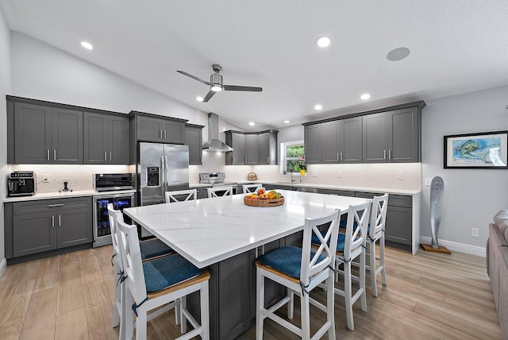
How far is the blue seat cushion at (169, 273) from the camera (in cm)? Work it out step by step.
Edges: (145, 285), (203, 270)
Physical span ≈ 38.9 cm
Span in the image = √((203 − 145)² + (285 − 270)²) = 60 px
Focal length ≈ 210 px
Distance = focal length × physical span ÷ span in the image = 210 × 38.9 ÷ 60 = 136.2 cm
